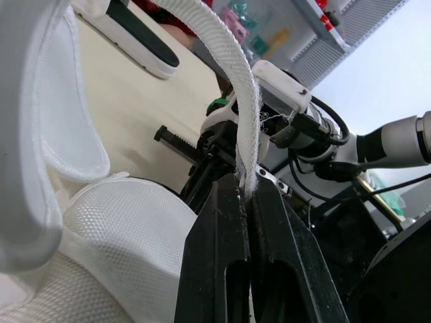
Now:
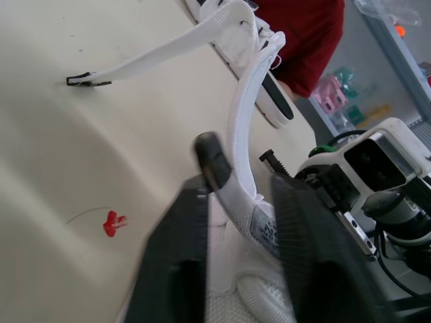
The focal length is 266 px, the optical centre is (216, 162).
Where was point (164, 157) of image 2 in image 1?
out of view
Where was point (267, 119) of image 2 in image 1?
[150, 72]
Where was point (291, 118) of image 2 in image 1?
[176, 64]
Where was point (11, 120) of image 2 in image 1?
out of view
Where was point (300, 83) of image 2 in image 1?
hidden
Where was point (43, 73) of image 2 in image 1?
out of view
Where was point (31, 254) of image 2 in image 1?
out of view
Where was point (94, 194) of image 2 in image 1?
out of view
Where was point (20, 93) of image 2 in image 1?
out of view
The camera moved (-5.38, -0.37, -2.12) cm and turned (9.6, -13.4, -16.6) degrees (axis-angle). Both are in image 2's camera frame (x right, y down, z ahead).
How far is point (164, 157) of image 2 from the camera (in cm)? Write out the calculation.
Match in image 1: out of view, so can't triangulate
Depth ≈ 18.0 cm
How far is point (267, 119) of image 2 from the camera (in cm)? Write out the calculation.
Match in image 1: (150, 72)
Lens distortion: small
With the camera's turn undone = (150, 72) rotated by (-9.6, 13.4, 16.6) degrees = (235, 115)
Disparity in x = 235 - 267 = -32 px
Pixels from centre = 235 - 216 = 19 px
Depth = (focal length · move right - pixels from centre · move ahead) / disparity = (266 · (-5.38) - 19 · (-2.12)) / (-32) = (-1431.08 - (-40.28)) / (-32) = -1390.8 / (-32) = 43.5 cm
